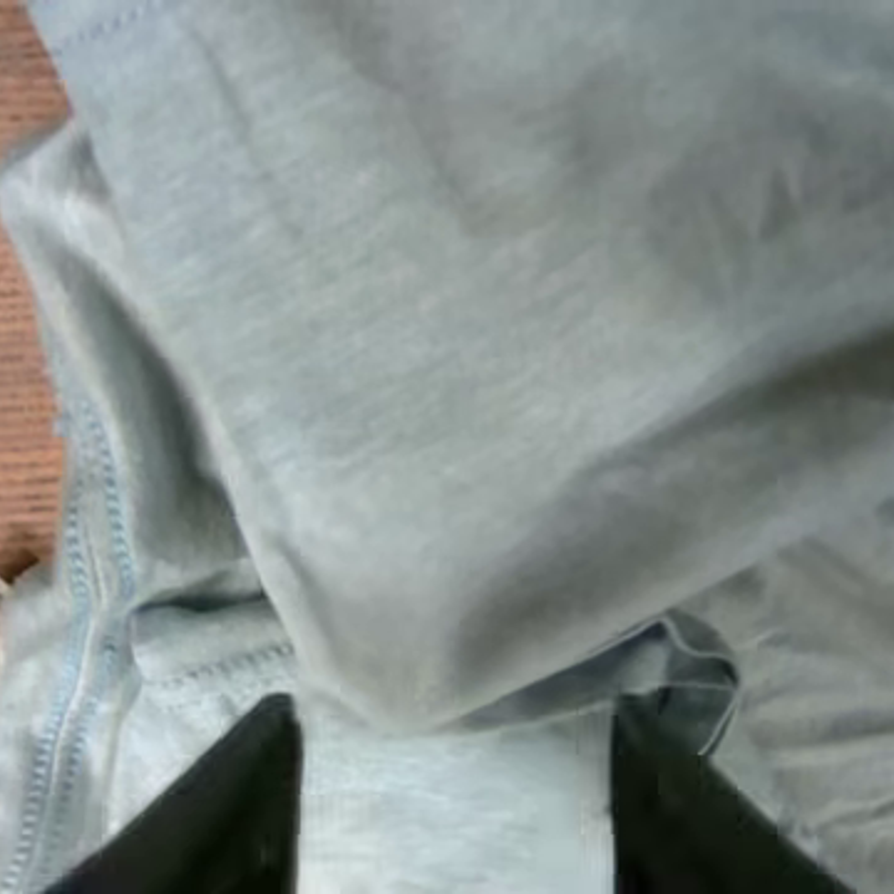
Query: Report the distance the shirt at pixel <659, 299> lies ahead of the fingertips along the gripper's heading.
A: 8 cm
B: 3 cm
C: 13 cm
D: 5 cm
Result: A
Query: What is the lateral distance, with direction, from the gripper tips to the shirt at pixel <659, 299>?
A: 4 cm to the left
B: 4 cm to the right
Result: B
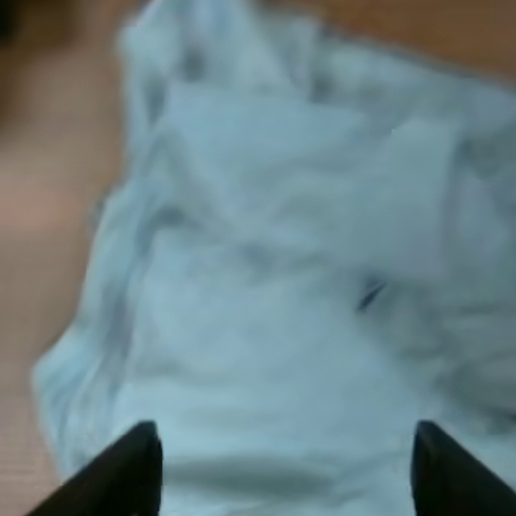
Query: Report the distance the wrinkled shirt at pixel <416, 247> lies ahead of the fingertips along the gripper's heading.
A: 32 cm
B: 62 cm
C: 17 cm
Result: C
Query: What is the lateral distance, with direction, from the gripper tips to the wrinkled shirt at pixel <416, 247>?
A: 6 cm to the right
B: 6 cm to the left
Result: A
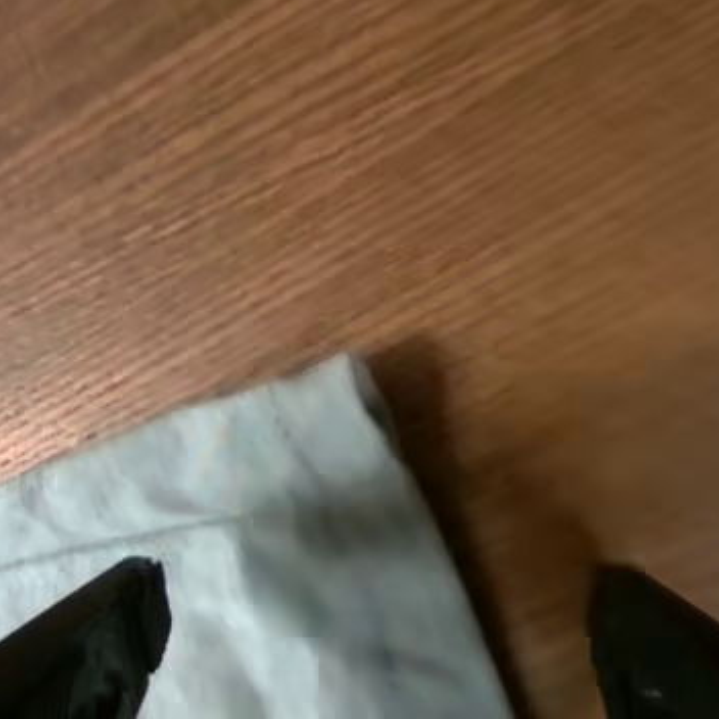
Query: Report the distance the cloth at pixel <244, 503> lies ahead of the fingertips along the gripper's heading.
A: 1 cm
B: 2 cm
Result: B
Query: What is the lateral distance, with direction, from the gripper tips to the cloth at pixel <244, 503>?
A: 2 cm to the right
B: 2 cm to the left
Result: B
